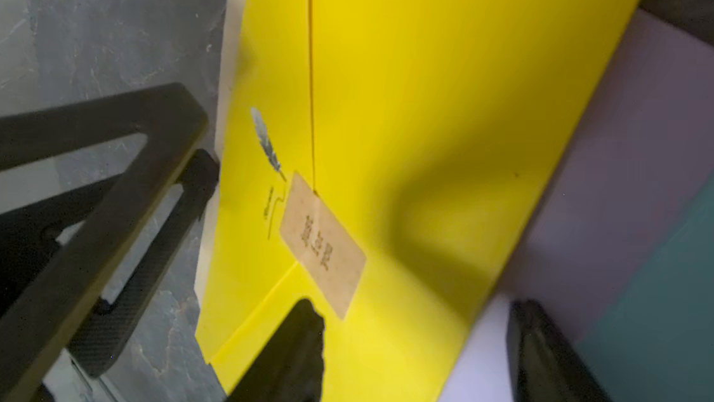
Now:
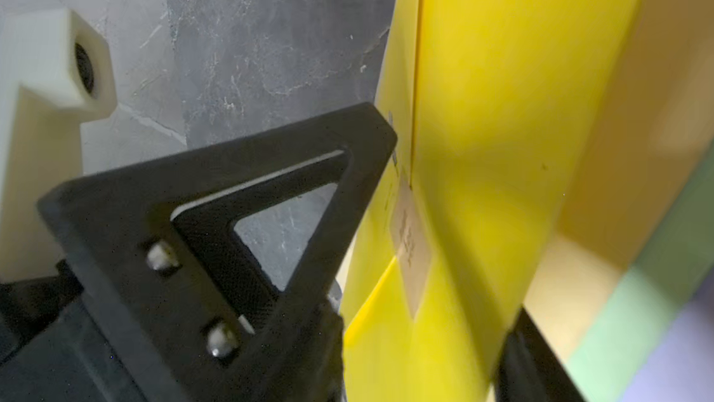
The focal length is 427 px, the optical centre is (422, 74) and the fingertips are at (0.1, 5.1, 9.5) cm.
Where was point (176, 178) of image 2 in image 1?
out of view
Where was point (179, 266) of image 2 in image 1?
out of view
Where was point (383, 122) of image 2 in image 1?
[190, 101]
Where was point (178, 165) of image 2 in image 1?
out of view
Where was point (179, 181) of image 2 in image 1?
out of view
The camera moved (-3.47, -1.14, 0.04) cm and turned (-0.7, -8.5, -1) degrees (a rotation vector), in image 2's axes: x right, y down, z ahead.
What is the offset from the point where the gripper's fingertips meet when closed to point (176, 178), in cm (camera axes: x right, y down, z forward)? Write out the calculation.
In image 1: out of view, so can't triangulate
Estimated depth ≈ 10.3 cm
Right of the camera ≈ -5.9 cm
Down from the camera ≈ 2.3 cm
From the fingertips = (right, down, depth) - fingertips = (-5.9, 2.3, 10.3) - (0.1, 5.1, 9.5) = (-6.0, -2.8, 0.8) cm
Between the fingers? no
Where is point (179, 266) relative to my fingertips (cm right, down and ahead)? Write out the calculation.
In image 1: out of view, so can't triangulate
Estimated depth ≈ 9.5 cm
Right of the camera ≈ -5.4 cm
Down from the camera ≈ 4.0 cm
From the fingertips = (right, down, depth) - fingertips = (-5.4, 4.0, 9.5) - (0.1, 5.1, 9.5) = (-5.5, -1.1, 0.0) cm
Between the fingers? no
